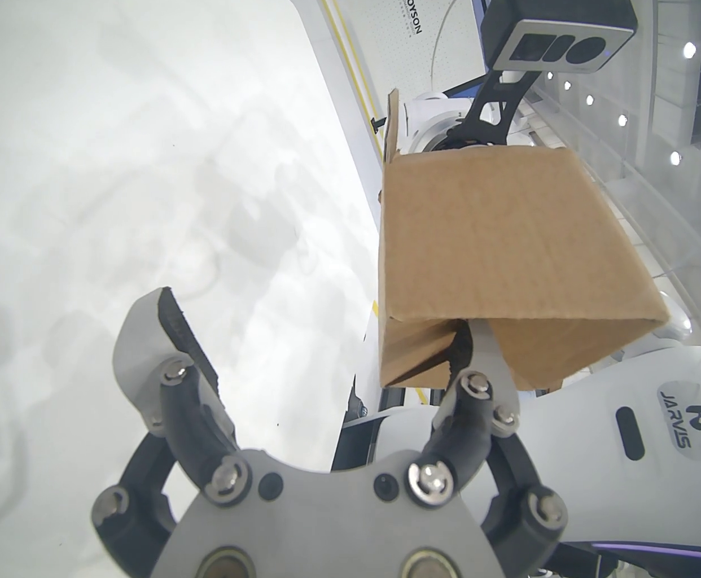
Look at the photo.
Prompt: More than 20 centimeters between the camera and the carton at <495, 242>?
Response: No.

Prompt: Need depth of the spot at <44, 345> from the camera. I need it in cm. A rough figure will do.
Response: 14

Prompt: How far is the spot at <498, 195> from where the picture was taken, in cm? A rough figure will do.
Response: 10

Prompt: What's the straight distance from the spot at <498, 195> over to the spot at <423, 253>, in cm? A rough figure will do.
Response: 4

